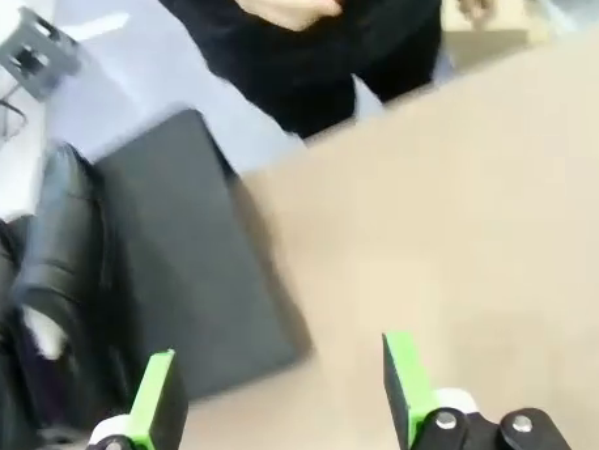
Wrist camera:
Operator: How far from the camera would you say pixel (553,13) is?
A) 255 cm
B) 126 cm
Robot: B
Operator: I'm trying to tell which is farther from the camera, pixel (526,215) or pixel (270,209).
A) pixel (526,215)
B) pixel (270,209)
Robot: B
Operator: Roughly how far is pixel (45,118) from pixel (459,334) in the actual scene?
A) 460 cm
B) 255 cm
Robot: B
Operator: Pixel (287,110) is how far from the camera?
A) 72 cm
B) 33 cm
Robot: A
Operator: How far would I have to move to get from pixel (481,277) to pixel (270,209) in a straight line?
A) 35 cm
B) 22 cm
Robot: B
